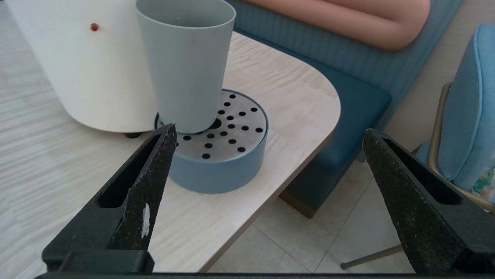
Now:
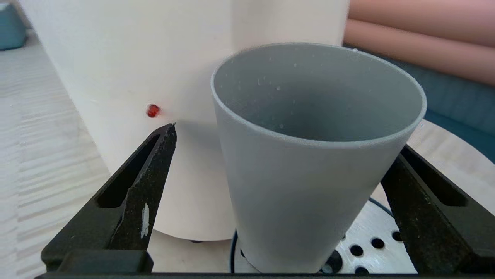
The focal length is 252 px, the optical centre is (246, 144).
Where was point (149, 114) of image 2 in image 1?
[92, 29]
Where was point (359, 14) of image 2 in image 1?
out of view
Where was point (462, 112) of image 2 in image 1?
[347, 66]
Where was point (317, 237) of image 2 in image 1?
[193, 85]
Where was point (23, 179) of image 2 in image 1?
out of view
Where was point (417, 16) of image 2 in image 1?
out of view
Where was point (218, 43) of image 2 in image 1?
out of view
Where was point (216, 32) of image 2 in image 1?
out of view
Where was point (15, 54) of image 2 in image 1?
out of view
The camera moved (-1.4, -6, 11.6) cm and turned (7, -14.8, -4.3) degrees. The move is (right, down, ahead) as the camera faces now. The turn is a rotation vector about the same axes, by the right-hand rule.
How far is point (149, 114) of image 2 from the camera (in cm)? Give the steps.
In image 1: (92, 29)
Lens distortion: small
With the camera's turn undone = (92, 29) rotated by (-7, 14.8, 4.3) degrees = (182, 67)
Shift in y = 67 - 114 = -47 px
Pixels from centre = 67 - 144 = -77 px
Depth = (focal length * move down - pixels from centre * move ahead) / shift = (252 * (-6) - (-77) * 11.6) / (-47) = (-1512 - (-893.2)) / (-47) = -618.8 / (-47) = 13.2 cm
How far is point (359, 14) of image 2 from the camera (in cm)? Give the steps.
In image 1: out of view, so can't triangulate
Estimated depth ≈ 91.6 cm
